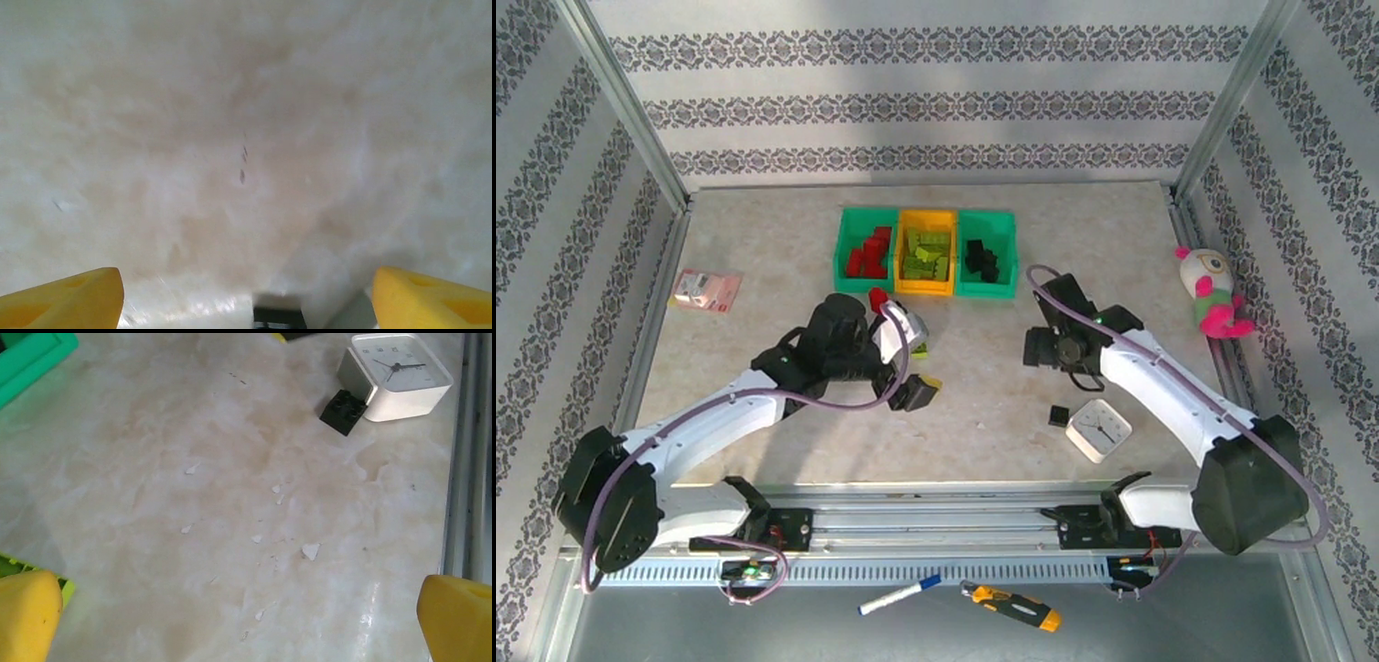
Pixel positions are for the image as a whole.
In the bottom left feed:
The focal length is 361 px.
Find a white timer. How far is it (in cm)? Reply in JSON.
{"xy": [397, 374], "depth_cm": 35.1}
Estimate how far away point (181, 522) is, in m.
0.277
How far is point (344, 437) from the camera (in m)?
0.343
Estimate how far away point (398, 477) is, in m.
0.327
